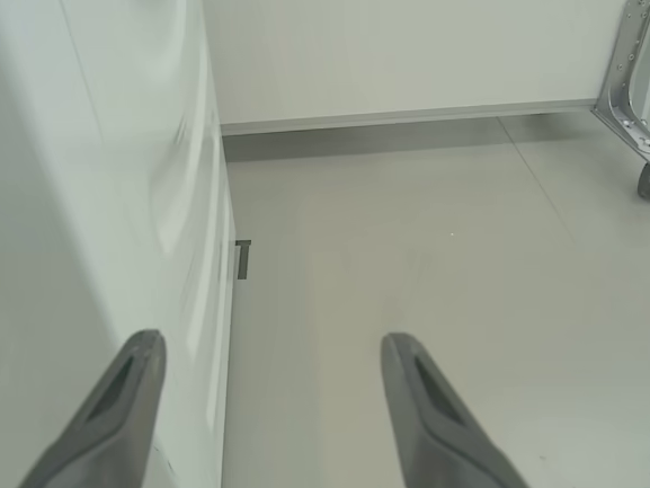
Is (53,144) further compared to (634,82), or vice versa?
(634,82)

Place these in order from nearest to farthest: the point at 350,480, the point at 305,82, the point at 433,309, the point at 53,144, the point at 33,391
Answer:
the point at 53,144, the point at 33,391, the point at 350,480, the point at 433,309, the point at 305,82

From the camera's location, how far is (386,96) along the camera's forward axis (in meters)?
0.87

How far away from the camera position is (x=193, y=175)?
1.446 feet

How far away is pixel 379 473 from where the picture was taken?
1.657 feet

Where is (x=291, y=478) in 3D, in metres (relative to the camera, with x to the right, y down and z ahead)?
(-0.032, 0.217, 0.496)

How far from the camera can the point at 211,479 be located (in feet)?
1.41

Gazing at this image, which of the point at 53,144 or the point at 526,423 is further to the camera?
the point at 526,423

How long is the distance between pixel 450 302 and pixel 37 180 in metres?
0.57

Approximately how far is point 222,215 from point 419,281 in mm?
262

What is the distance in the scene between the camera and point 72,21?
8.08 inches

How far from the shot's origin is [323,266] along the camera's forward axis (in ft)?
2.42

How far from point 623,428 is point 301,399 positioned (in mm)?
310

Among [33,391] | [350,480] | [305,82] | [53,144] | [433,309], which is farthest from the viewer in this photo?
[305,82]

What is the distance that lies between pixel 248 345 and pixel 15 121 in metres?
0.48

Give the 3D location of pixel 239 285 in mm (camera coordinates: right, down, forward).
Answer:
(-113, 54, 704)

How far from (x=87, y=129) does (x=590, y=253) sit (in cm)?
70.1

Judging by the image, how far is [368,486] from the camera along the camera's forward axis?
1.625 feet

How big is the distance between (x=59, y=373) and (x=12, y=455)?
0.291ft

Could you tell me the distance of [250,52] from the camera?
2.585 feet

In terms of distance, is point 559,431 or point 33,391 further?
point 559,431

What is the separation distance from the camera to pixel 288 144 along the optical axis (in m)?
0.99

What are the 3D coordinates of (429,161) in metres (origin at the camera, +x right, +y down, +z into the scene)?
(0.162, -0.130, 0.940)
